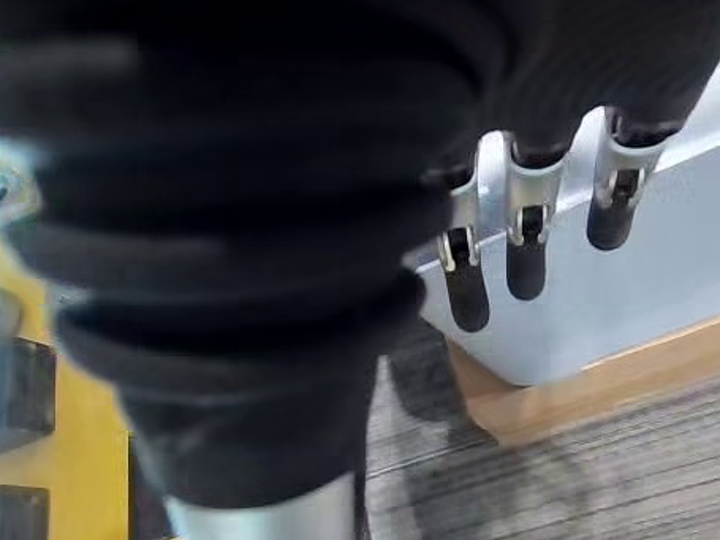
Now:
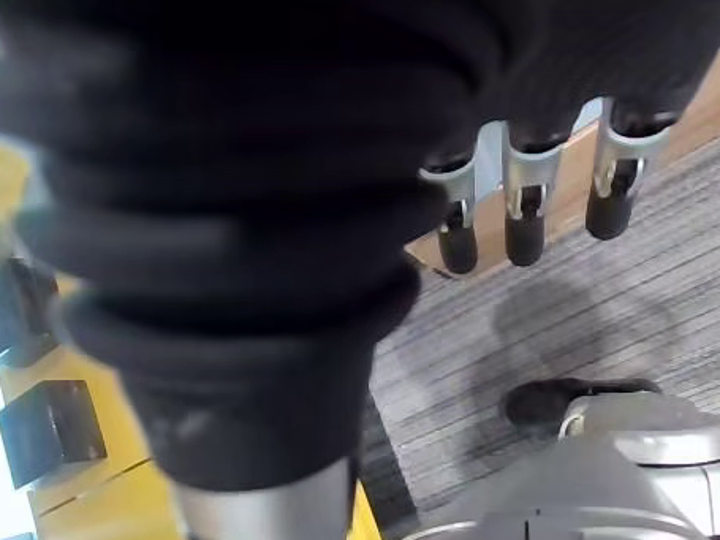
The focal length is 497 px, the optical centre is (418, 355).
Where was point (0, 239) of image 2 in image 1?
[9, 313]
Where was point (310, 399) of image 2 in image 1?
on the gripper
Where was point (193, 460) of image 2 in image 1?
on the gripper
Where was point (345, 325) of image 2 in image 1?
on the gripper
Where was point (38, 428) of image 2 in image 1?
out of view
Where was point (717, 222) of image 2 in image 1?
out of view
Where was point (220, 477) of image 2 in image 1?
on the gripper
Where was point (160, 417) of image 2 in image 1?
on the gripper
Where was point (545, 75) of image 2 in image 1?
on the gripper
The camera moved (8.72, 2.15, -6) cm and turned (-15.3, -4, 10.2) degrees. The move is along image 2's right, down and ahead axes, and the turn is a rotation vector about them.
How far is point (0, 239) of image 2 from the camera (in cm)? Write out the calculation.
In image 1: (9, 313)
Lens distortion: small
With the camera's turn undone = (9, 313) rotated by (15.3, 4, -10.2) degrees = (37, 251)
Parallax in x = 37 - 0 = 37 px
Pixels from centre = 37 - 418 = -381 px
Depth = (focal length · move right - pixels from centre · move ahead) / parallax = (497 · 8.72 - (-381) · (-6)) / 37 = (4333.84 - 2286) / 37 = 2047.84 / 37 = 55.3 cm
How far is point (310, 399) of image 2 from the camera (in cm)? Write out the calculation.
In image 1: it moves with the camera, so can't triangulate
Depth ≈ 6.8 cm
